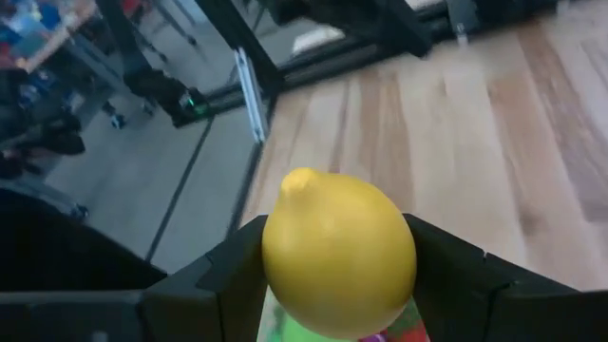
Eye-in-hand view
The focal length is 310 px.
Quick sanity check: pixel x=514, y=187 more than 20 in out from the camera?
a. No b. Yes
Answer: a
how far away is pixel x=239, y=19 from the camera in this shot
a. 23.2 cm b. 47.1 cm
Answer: b
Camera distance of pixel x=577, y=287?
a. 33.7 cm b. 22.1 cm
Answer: b
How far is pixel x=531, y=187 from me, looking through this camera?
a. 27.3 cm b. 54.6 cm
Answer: a
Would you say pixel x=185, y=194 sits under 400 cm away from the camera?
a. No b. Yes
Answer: b
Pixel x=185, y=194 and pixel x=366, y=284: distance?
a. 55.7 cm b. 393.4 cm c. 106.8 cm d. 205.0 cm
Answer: d
